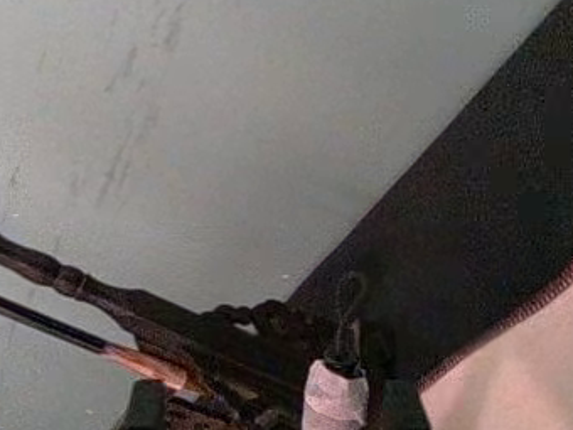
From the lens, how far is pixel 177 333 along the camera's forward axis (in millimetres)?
280

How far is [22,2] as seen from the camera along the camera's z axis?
1.187ft

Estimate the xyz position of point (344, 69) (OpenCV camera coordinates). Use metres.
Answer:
(0.033, -0.083, 0.382)

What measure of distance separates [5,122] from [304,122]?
0.19 m

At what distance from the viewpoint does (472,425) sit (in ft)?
0.87

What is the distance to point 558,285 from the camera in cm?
25.4

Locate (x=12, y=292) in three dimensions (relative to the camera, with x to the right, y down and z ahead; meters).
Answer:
(-0.231, 0.065, 0.546)

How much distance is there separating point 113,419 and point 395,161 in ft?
1.40

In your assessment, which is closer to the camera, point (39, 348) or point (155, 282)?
point (155, 282)

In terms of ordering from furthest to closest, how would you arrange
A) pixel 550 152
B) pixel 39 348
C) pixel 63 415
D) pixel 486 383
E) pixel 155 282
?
pixel 63 415 → pixel 39 348 → pixel 155 282 → pixel 550 152 → pixel 486 383

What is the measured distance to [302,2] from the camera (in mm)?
355

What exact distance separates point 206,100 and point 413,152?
0.13 m

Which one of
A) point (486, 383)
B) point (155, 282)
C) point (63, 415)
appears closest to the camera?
point (486, 383)

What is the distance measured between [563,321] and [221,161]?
247 mm

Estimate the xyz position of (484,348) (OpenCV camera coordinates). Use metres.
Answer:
(0.081, 0.054, 0.278)

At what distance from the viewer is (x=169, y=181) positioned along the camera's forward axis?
0.45m

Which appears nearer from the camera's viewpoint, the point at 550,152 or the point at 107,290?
the point at 107,290

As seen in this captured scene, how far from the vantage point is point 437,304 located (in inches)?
12.96

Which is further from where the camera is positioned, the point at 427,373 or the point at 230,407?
the point at 427,373

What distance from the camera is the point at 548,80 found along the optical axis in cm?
31.9

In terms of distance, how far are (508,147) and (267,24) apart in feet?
0.47

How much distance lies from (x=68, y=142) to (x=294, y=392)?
9.24 inches

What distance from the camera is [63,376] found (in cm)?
62.9
